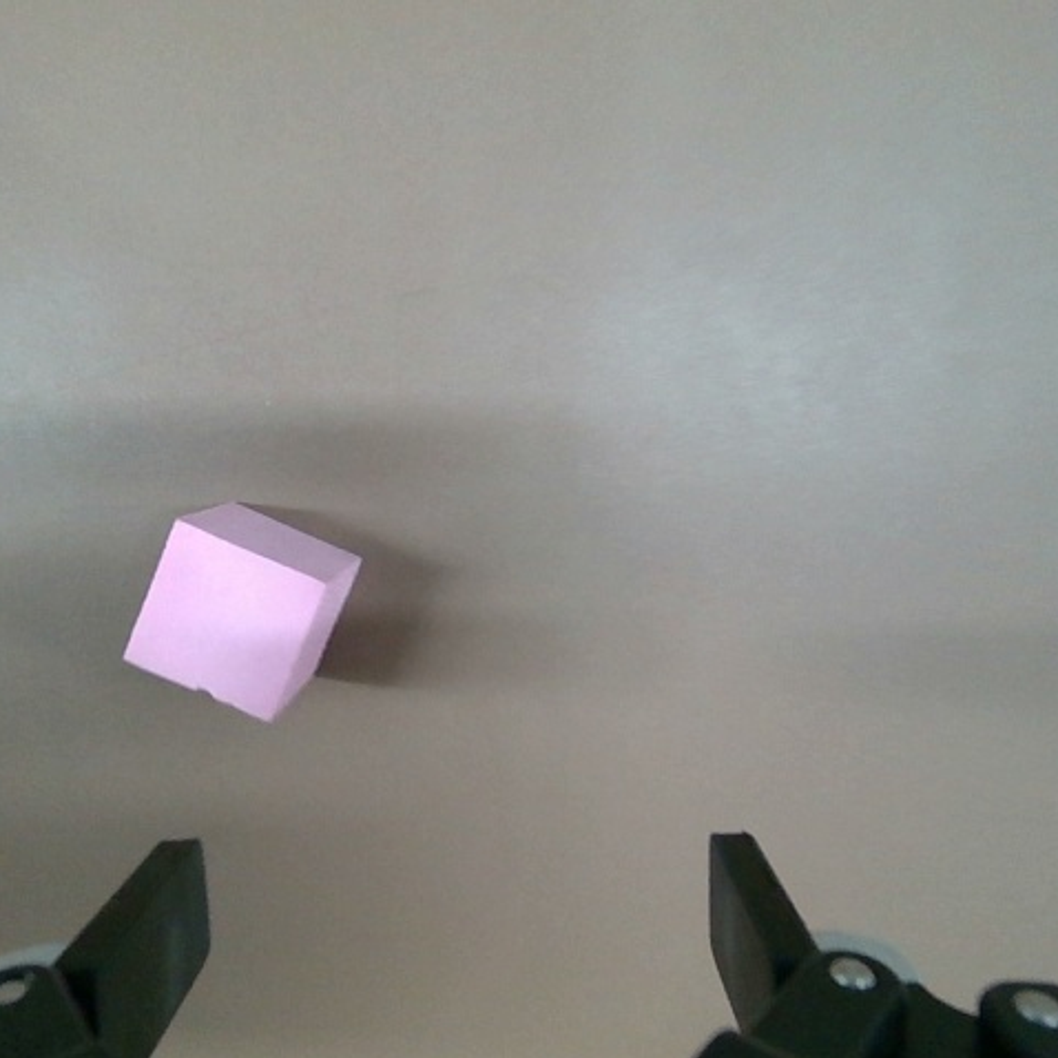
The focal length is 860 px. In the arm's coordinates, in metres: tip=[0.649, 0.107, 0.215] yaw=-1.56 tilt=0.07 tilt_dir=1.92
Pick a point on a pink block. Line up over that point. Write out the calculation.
Pink block: at (249, 592)
Where the gripper would land: (520, 599)
Error right in the picture: about -0.100 m
Error up in the picture: about 0.016 m
Picture right, in the arm's axes = (cos(yaw), sin(yaw)) = (cos(-1.56), sin(-1.56)) = (0.011, -1.000)
Picture up, in the arm's axes = (-sin(yaw), cos(yaw)) = (1.000, 0.011)
Move = error right * picture right + error up * picture up = -0.100 * (0.011, -1.000) + 0.016 * (1.000, 0.011) = (0.015, 0.100) m
Target = tip + move = (0.649, 0.107) + (0.015, 0.100) = (0.664, 0.207) m
Distance to move = sqrt(0.015^2 + 0.100^2) = 0.101 m
Lined up before moving (within 0.02 m)? 0.101 >= 0.02, so no
